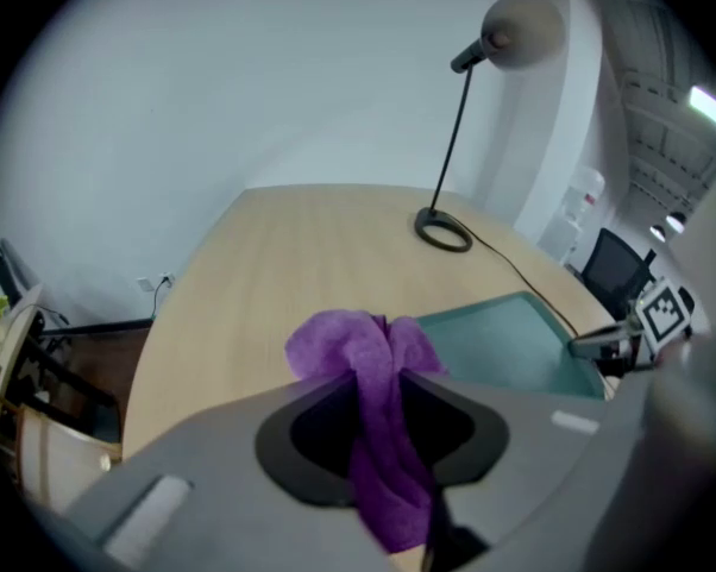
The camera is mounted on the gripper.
Operator: Work out how far the point at (494, 239) is from the camera's viewpoint.
A. 9.2 inches
B. 16.9 inches
C. 5.0 inches
Robot: B.
Operator: Which one is closer to the lens, the tray seen at (514, 339) or the cloth seen at (366, 349), in this image?
A. the cloth
B. the tray
Robot: A.
Operator: Less than 33 inches from the camera: is that where the point at (384, 233) is?
A. Yes
B. No
Robot: A.
Operator: I need to know which of the point at (395, 266) and the point at (205, 297) is farther from the camera.
A. the point at (205, 297)
B. the point at (395, 266)
Robot: B.
Operator: Can you tell if the point at (401, 421) is closer to the camera than the point at (409, 134)?
A. No
B. Yes
Robot: B.
